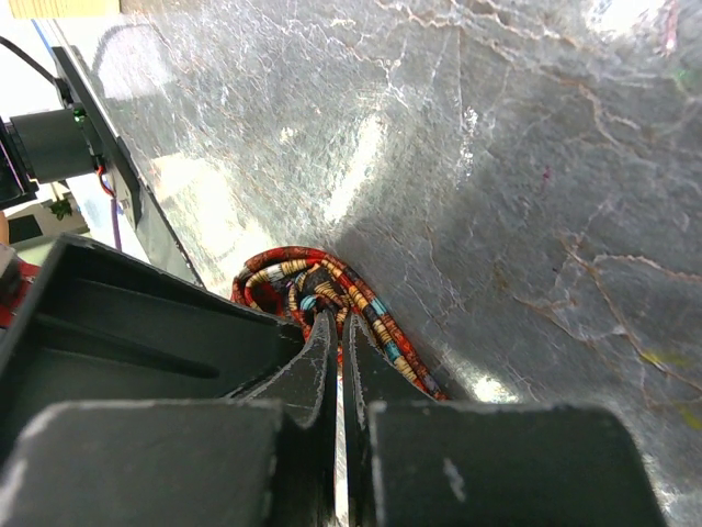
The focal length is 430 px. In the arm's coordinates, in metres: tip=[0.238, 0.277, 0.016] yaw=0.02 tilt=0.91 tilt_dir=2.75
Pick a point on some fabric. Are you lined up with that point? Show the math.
Fabric: pixel (293, 282)
Spot straight below the gripper: (365, 312)
Gap right in the image ≈ -0.026 m
Gap up in the image ≈ 0.006 m
Image right, in the arm's axes = (cos(yaw), sin(yaw)) = (cos(0.02), sin(0.02)) = (1.000, 0.020)
Image up, in the arm's axes = (-sin(yaw), cos(yaw)) = (-0.020, 1.000)
Move = gap right * image right + gap up * image up = -0.026 * (1.000, 0.020) + 0.006 * (-0.020, 1.000) = (-0.026, 0.005) m
New position = tip + move = (0.238, 0.277) + (-0.026, 0.005) = (0.212, 0.282) m
Length of the move = sqrt((-0.026)^2 + 0.005^2) = 0.026 m
Lined up (within 0.02 m)? 0.026 >= 0.02, so no
